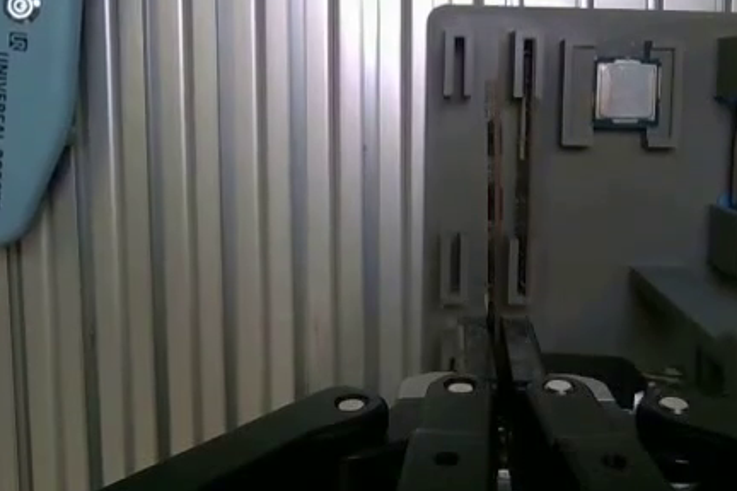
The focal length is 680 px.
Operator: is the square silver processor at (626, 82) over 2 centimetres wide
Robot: yes
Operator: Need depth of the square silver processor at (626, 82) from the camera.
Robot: 357 millimetres
